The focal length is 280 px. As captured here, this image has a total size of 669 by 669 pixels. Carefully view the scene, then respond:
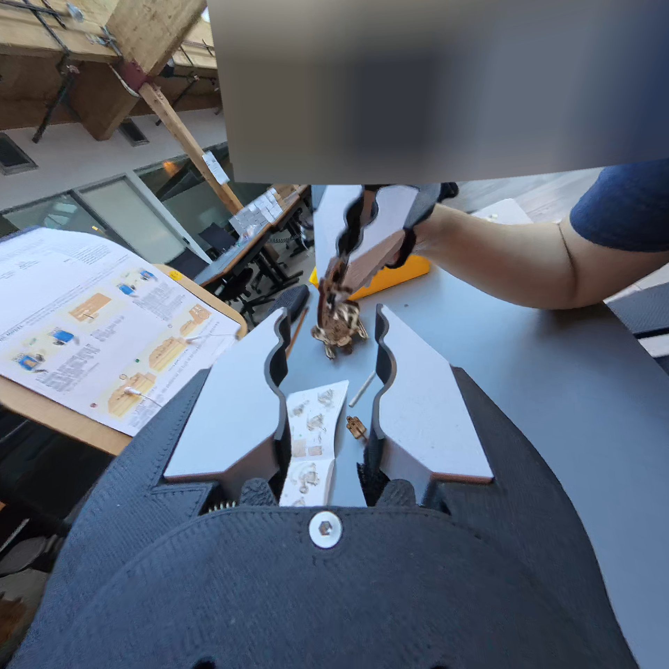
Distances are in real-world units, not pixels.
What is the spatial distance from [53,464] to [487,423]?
4.360 feet

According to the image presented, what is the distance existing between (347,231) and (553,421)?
0.995 feet

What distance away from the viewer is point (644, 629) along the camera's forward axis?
0.19 meters

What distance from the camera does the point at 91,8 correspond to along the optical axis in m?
3.41

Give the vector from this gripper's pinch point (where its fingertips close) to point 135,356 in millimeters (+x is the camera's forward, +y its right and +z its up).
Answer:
(309, -326, -51)

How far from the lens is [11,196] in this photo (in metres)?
3.27

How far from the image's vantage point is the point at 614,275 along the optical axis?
29.8 cm

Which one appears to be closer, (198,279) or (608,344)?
(608,344)

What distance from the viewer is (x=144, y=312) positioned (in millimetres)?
505

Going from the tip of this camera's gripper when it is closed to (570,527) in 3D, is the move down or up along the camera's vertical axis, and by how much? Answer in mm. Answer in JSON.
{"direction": "down", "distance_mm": 51}

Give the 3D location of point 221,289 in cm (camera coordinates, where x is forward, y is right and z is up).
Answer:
(307.5, -124.3, 49.1)

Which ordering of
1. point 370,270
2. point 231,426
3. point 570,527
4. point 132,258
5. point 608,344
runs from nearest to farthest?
point 570,527 → point 231,426 → point 370,270 → point 608,344 → point 132,258

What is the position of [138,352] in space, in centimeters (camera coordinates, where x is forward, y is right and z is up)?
(46.9, -32.7, -2.9)

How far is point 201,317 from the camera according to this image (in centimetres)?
57.2

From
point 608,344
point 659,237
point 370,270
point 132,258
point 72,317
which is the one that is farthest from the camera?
point 132,258

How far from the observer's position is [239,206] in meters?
4.62

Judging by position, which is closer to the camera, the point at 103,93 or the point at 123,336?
the point at 123,336

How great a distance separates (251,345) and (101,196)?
5793 mm

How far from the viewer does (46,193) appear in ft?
11.77

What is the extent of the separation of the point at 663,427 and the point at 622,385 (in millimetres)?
50

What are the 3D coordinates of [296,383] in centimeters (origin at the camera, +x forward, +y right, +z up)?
(60.5, -8.1, -10.5)

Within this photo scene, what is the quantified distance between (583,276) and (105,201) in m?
5.79

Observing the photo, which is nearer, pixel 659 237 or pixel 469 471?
pixel 469 471

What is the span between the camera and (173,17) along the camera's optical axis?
10.735 ft

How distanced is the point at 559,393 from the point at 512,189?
2.75m

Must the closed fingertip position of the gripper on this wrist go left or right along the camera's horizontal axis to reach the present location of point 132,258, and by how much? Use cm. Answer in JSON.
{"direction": "left", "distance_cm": 38.8}

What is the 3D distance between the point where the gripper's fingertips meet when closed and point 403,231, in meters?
0.07
